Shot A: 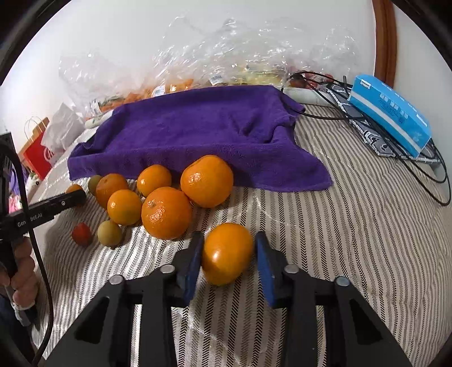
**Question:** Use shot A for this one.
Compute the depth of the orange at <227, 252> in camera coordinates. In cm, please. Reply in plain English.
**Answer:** The estimated depth of the orange at <227, 252> from the camera is 9.6 centimeters.

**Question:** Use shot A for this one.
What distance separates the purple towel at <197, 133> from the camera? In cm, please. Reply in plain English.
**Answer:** The camera is separated from the purple towel at <197, 133> by 23.2 centimeters.

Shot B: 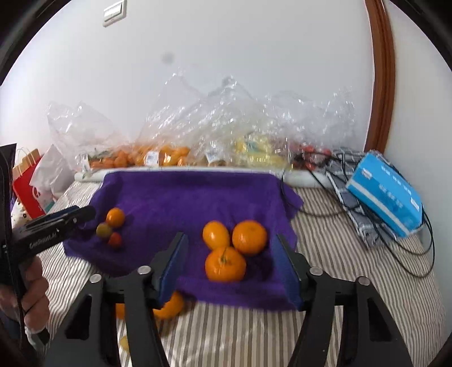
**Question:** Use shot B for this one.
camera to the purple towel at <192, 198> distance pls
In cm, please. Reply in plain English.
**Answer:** From the lens, the purple towel at <192, 198> is about 30.3 centimeters away.

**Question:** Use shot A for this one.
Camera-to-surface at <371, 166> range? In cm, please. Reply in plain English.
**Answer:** The estimated depth of the surface at <371, 166> from the camera is 16.3 centimeters.

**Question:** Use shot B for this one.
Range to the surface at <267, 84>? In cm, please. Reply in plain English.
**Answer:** From the lens, the surface at <267, 84> is about 37.0 centimeters away.

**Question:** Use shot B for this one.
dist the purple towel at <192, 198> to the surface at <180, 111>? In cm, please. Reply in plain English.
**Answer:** The vector from the purple towel at <192, 198> to the surface at <180, 111> has a length of 22.4 centimeters.

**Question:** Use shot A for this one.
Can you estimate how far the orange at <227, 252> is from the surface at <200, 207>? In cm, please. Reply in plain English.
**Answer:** The 3D distance between the surface at <200, 207> and the orange at <227, 252> comes to 6.7 centimeters.

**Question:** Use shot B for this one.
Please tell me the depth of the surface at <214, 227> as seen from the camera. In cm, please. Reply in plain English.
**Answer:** In camera coordinates, the surface at <214, 227> has a depth of 21.3 centimeters.

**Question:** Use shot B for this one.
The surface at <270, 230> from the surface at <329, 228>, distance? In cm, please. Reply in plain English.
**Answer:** The actual distance between the surface at <270, 230> and the surface at <329, 228> is close to 11.1 centimeters.

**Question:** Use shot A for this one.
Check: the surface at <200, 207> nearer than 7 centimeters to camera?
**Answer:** no

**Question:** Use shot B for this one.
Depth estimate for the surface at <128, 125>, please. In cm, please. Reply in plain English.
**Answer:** The z-distance from the camera to the surface at <128, 125> is 42.6 centimeters.

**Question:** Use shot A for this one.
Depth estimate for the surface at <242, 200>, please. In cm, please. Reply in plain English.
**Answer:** The distance between the camera and the surface at <242, 200> comes out to 15.4 centimeters.

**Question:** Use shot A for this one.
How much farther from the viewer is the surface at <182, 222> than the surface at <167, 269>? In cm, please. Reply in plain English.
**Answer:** Along the optical axis, the surface at <182, 222> lies beyond the surface at <167, 269> by 4.9 centimeters.

